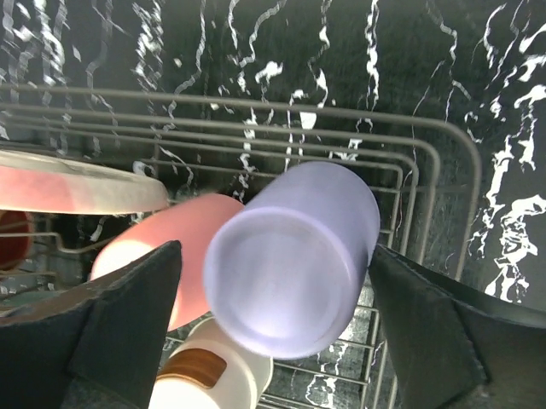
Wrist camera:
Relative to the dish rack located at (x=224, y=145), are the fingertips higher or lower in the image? The fingertips are lower in the image.
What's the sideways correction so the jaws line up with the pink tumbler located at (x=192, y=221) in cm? Roughly 4.7 cm left for the pink tumbler located at (x=192, y=221).
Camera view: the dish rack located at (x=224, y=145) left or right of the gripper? It's left for the dish rack.
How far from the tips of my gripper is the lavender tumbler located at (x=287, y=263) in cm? approx 3.1 cm
